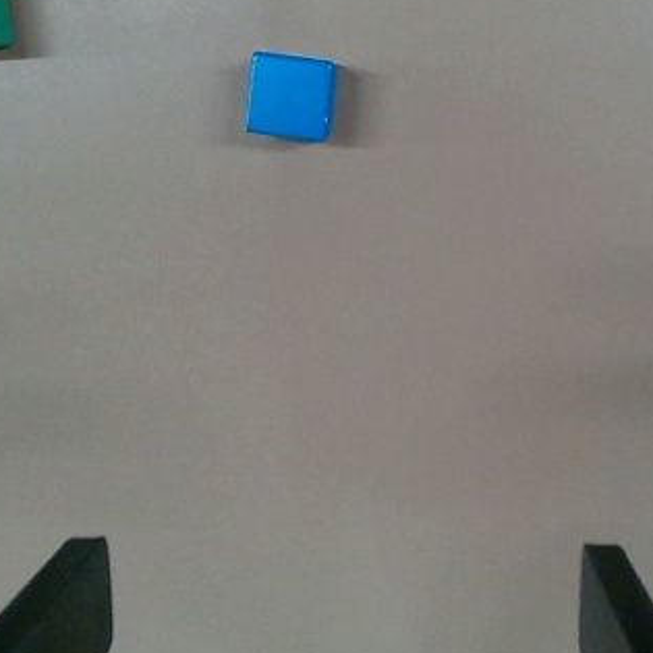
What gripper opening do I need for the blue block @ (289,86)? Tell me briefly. 5.2 centimetres wide.
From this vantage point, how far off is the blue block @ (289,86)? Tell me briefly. Somewhere near 49.7 centimetres.
